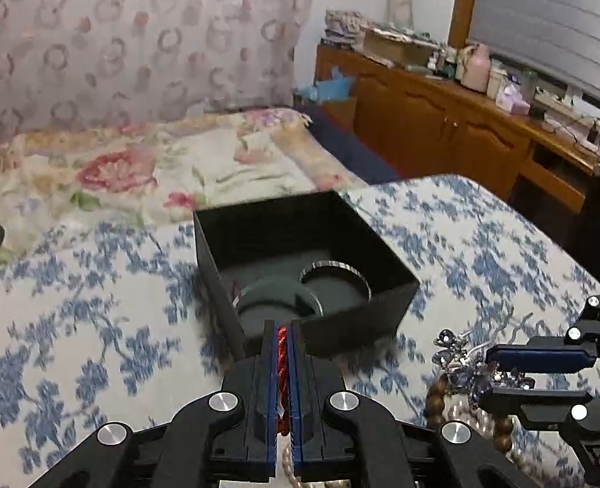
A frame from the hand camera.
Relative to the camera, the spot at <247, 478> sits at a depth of 0.066m.
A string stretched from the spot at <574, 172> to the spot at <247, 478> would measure 1.528m.
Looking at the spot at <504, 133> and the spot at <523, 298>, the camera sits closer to the spot at <523, 298>.
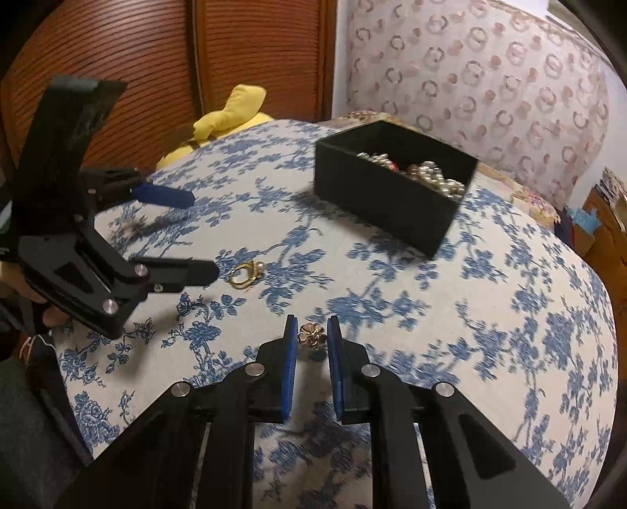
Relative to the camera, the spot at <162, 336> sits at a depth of 0.133m.
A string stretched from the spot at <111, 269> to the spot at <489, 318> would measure 0.237m.
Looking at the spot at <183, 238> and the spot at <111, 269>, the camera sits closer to the spot at <111, 269>.
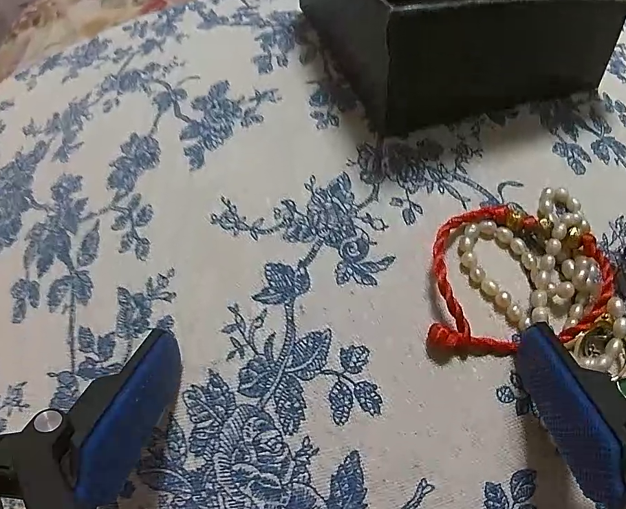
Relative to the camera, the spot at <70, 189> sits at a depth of 0.163m.
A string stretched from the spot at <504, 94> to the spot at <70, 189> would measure 0.193m.
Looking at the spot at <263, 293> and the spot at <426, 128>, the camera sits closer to the spot at <263, 293>.
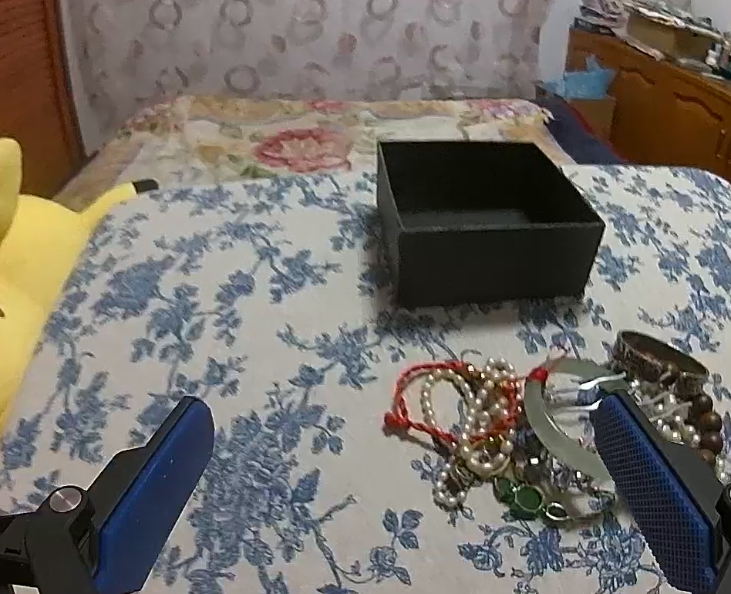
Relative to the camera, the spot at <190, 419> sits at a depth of 0.102m.
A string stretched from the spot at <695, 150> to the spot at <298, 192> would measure 1.580m.
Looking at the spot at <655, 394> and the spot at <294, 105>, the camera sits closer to the spot at <655, 394>.
